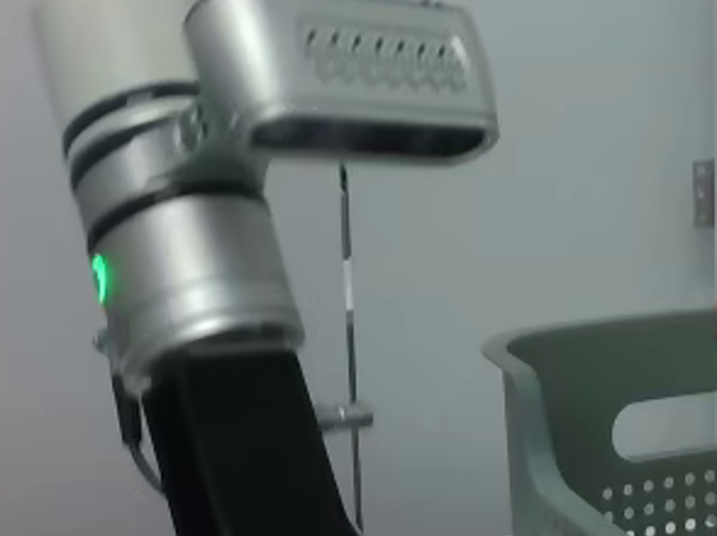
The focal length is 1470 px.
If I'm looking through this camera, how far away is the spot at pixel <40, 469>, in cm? Close to 94.1 cm.
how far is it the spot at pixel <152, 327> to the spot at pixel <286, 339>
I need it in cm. Somewhere around 4.1 cm.
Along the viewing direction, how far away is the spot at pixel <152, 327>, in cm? About 45.0 cm from the camera.
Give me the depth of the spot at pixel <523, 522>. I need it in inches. Somewhere near 22.3 in.
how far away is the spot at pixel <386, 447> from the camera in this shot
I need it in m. It's about 0.988 m away.
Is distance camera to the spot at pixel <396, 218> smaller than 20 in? no
